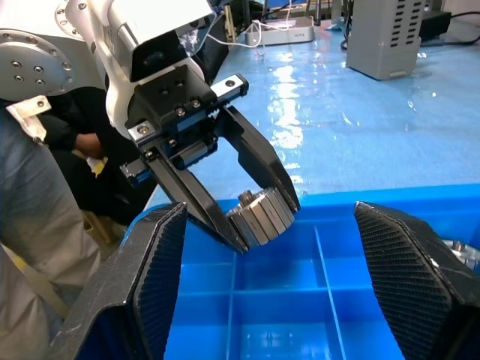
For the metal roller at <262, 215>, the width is 0.029 metres.
